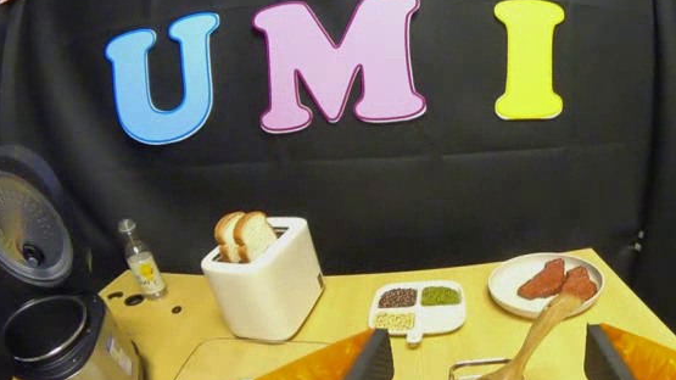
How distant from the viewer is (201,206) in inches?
34.66

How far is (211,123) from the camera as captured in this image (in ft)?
2.71

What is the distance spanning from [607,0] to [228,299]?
105.6 cm

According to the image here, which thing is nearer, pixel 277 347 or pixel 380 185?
pixel 277 347

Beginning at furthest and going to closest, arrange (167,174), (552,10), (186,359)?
1. (167,174)
2. (552,10)
3. (186,359)

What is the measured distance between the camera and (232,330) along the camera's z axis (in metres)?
0.61

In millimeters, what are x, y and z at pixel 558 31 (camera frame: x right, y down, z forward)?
(468, -410, 704)

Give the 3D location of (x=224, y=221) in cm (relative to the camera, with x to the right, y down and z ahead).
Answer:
(-18.3, 5.6, 60.2)

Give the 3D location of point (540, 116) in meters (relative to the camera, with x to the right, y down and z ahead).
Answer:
(0.441, -0.187, 0.768)

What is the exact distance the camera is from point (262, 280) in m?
0.56

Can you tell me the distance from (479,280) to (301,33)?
65.4 cm

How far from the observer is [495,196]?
0.83 meters

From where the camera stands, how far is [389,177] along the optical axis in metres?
0.83

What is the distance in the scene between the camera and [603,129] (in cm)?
75.8

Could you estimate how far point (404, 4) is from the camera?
2.387ft

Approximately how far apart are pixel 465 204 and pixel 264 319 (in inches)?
20.53

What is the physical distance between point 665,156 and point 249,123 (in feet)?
3.24

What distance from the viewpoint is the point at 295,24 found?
75.0 centimetres

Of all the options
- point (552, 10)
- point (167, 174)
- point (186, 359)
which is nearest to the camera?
point (186, 359)

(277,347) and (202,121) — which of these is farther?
(202,121)

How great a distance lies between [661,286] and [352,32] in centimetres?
105.3

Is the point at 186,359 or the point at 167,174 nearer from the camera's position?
the point at 186,359

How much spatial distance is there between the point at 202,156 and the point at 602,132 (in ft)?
3.07
